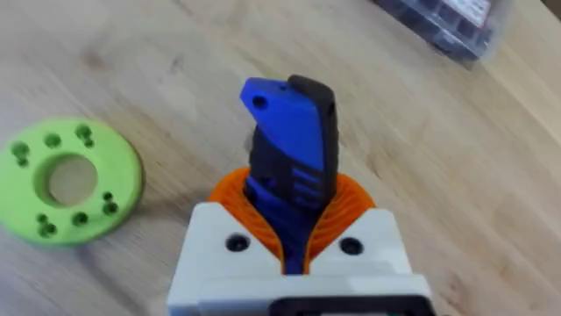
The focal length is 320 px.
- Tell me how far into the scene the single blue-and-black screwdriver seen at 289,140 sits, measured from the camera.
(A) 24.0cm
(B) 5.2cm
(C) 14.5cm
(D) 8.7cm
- C
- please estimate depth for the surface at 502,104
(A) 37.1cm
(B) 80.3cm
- A
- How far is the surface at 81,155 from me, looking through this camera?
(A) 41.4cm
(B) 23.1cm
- B
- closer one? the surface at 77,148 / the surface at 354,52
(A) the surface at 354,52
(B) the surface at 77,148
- B
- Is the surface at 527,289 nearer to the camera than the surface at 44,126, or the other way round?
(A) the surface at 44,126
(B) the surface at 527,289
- A
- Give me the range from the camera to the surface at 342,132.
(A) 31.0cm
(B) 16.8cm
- A
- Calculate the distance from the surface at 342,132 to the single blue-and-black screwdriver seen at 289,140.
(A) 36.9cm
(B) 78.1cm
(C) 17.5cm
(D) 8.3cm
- C
